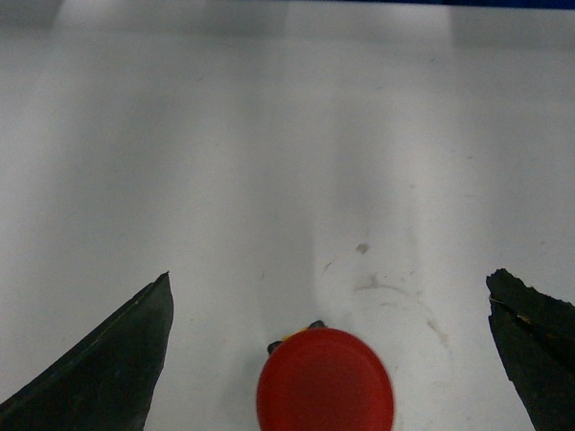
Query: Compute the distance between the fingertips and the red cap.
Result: 2.5 cm
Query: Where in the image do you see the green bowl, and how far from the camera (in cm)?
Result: no green bowl in this image
